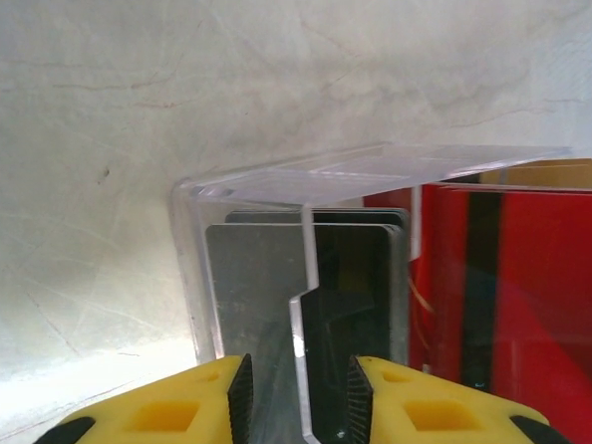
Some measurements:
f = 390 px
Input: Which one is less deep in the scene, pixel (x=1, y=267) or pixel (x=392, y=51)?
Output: pixel (x=1, y=267)
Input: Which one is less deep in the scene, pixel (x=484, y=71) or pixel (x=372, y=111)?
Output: pixel (x=372, y=111)
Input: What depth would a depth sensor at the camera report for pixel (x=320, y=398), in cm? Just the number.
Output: 12.0
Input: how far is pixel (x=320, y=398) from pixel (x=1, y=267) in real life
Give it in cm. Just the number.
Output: 9.5
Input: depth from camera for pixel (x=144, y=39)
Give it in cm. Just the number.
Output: 10.7
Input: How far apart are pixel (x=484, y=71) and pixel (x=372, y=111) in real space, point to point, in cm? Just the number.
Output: 8.3
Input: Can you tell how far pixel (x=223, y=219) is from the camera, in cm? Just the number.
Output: 12.3
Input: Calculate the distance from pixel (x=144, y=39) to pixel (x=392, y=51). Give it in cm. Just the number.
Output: 9.9
